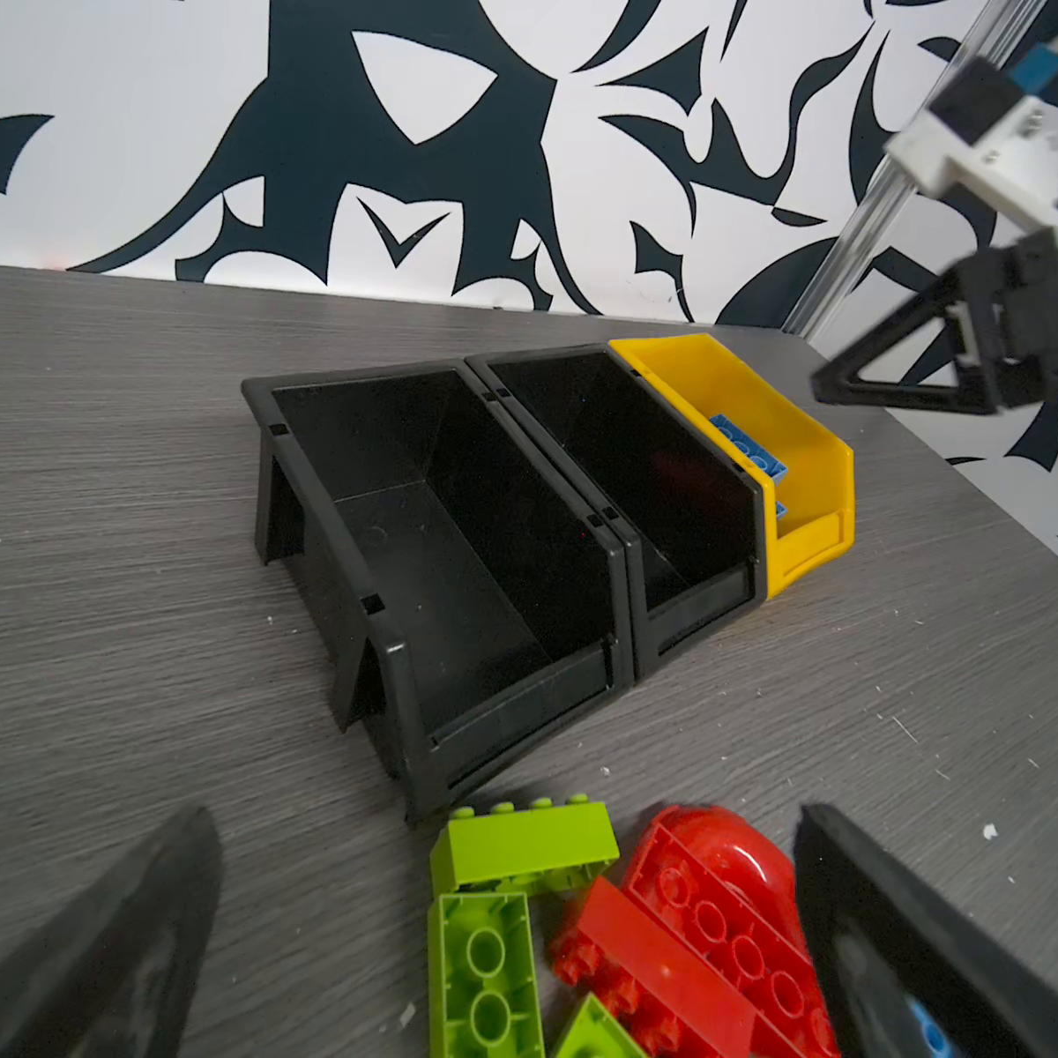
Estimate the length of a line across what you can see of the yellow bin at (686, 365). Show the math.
True size ≈ 18.9 cm
Edges: (692, 335), (831, 559)
Size in the image = √((831 - 692)² + (559 - 335)²) = 264 px
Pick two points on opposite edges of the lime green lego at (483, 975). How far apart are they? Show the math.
True size ≈ 3.4 cm
Edges: (430, 977), (534, 975)
Size in the image = √((534 - 430)² + (977 - 975)²) = 104 px
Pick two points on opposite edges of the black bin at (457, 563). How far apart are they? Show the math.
True size ≈ 18.0 cm
Edges: (359, 371), (530, 745)
Size in the image = √((530 - 359)² + (745 - 371)²) = 411 px
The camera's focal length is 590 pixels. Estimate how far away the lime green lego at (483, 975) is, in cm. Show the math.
Distance = focal length · true size / size in the image = 590 · 3.4 / 104 = 19.3 cm
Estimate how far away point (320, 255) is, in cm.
51.6
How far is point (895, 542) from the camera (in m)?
0.51
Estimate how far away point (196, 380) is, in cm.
37.6
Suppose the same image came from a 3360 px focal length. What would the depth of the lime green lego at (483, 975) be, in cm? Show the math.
Distance = focal length · true size / size in the image = 3360 · 3.4 / 104 = 109.8 cm
